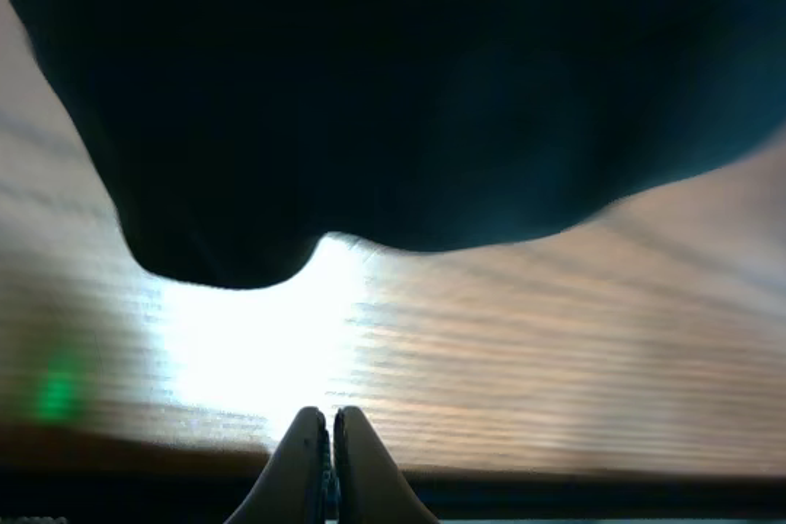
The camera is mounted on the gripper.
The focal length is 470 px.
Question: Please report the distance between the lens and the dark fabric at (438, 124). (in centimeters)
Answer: 12.8 cm

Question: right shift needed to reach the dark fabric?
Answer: yes

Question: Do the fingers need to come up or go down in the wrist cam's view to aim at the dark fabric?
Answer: up

